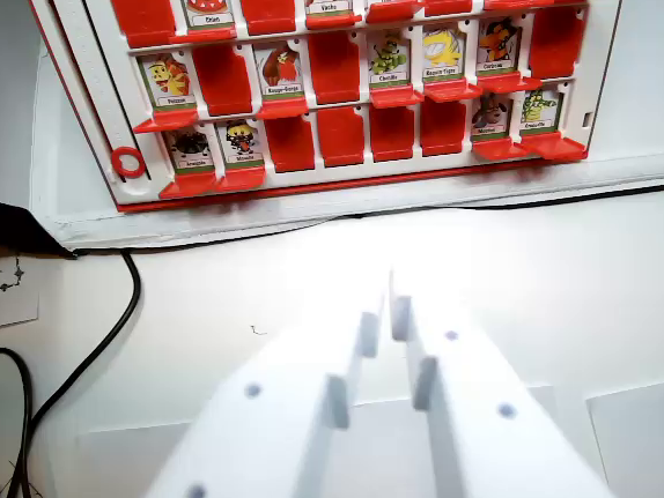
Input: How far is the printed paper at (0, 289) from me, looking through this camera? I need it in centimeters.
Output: 27.6 cm
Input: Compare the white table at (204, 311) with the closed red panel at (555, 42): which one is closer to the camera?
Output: the closed red panel
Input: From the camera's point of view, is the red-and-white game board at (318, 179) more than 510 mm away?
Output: nope
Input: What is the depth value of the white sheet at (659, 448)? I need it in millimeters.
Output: 242 mm
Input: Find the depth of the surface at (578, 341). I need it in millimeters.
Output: 259 mm
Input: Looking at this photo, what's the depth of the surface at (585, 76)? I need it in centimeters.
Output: 23.5 cm
